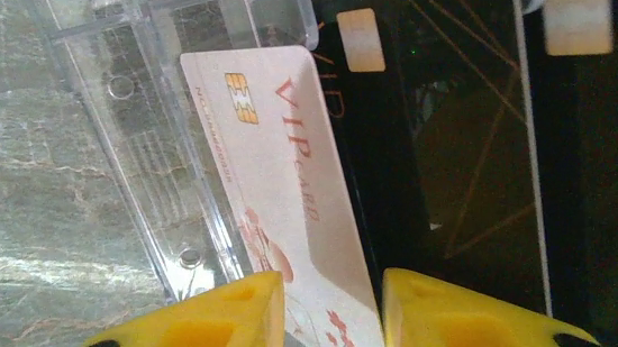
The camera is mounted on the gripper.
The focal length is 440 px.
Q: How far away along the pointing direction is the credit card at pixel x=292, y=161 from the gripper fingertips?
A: 0.7 centimetres along the approach axis.
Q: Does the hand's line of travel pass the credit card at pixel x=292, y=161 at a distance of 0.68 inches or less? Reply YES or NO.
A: NO
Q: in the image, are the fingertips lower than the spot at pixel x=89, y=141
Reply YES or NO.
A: YES.
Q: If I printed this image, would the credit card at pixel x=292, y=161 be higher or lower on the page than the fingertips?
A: In the image, the credit card at pixel x=292, y=161 appears higher than the fingertips.
